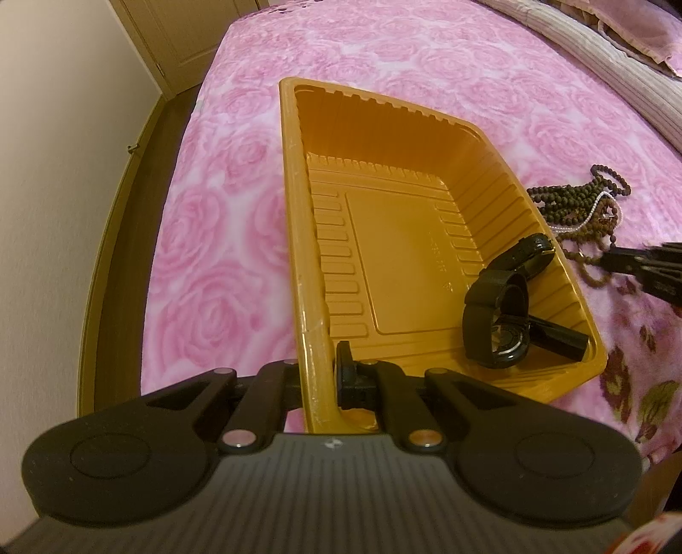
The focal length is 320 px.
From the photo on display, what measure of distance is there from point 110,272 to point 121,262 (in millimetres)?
74

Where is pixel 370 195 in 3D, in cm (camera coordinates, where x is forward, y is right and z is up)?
(26.1, 3.0, 6.3)

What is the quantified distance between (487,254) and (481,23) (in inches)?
29.06

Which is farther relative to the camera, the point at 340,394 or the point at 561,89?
the point at 561,89

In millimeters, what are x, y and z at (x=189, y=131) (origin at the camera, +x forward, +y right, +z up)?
(457, -243, 232)

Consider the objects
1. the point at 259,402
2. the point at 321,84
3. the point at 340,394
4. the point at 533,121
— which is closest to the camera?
the point at 259,402

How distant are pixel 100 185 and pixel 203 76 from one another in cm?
119.7

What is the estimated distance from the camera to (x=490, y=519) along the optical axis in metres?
0.034

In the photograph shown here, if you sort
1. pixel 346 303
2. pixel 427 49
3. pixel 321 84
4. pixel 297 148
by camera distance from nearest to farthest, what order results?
pixel 297 148 < pixel 346 303 < pixel 321 84 < pixel 427 49

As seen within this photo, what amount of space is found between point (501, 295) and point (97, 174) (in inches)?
65.10

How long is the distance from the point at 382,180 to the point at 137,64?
2.214 m

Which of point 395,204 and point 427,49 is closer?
point 395,204

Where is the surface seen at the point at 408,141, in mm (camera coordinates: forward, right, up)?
(282, 71, 123)

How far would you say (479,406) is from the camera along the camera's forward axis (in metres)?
0.069

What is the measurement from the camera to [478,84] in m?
0.421

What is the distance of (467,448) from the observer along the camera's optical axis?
1.97 inches

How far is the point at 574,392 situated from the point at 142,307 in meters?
1.291

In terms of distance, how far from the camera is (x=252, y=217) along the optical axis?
12.64 inches

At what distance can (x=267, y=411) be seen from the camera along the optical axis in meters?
0.068

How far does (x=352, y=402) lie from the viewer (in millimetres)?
96

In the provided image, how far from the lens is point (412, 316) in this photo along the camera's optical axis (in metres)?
0.208

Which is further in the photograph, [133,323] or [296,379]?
[133,323]

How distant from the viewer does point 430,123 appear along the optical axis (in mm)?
272
